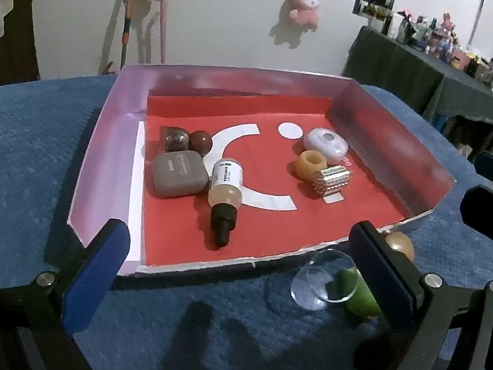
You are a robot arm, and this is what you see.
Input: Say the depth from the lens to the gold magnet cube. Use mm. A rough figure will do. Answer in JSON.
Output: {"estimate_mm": 245}
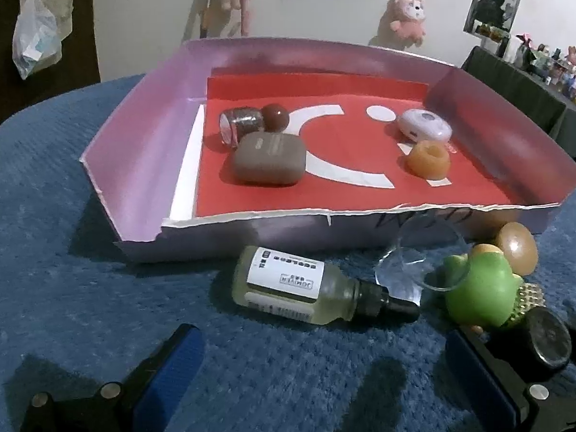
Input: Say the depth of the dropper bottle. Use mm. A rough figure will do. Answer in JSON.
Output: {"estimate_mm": 119}
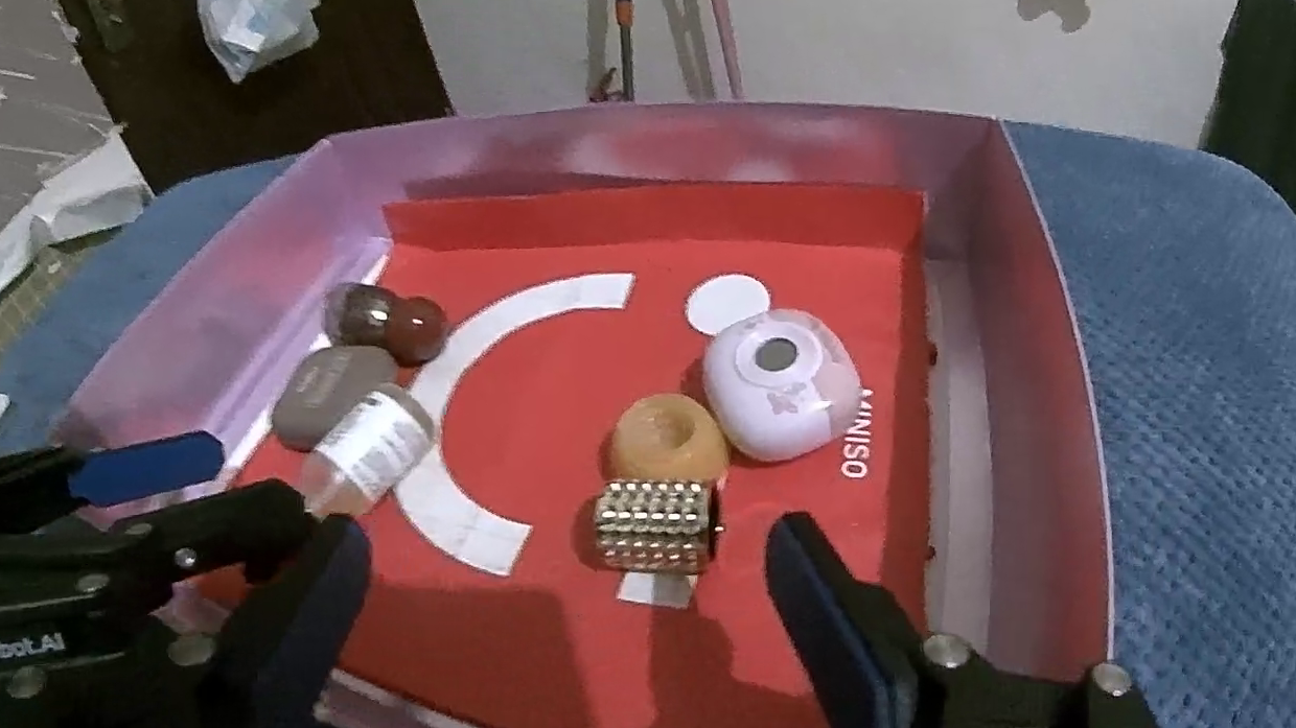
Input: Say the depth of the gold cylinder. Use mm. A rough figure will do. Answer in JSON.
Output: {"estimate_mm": 160}
